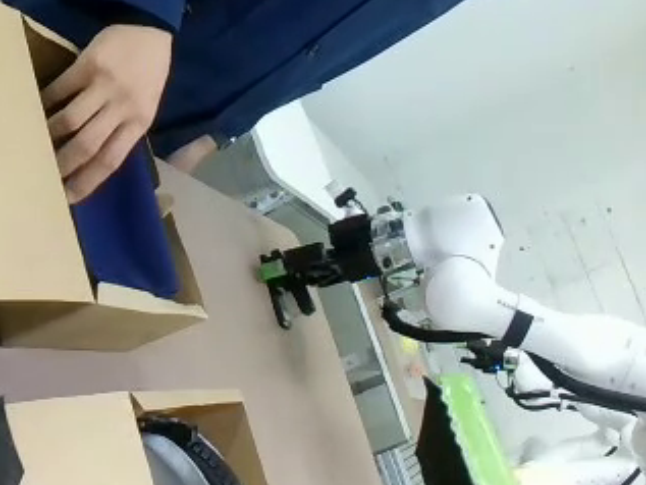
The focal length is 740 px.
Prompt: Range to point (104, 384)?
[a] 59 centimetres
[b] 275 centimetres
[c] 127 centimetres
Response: a

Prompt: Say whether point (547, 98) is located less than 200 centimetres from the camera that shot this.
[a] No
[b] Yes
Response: a

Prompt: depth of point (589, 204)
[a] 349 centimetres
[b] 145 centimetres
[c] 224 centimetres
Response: a

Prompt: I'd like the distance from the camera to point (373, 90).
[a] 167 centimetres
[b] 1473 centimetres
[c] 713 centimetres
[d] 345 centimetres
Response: d

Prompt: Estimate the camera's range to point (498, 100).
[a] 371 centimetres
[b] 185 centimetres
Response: a

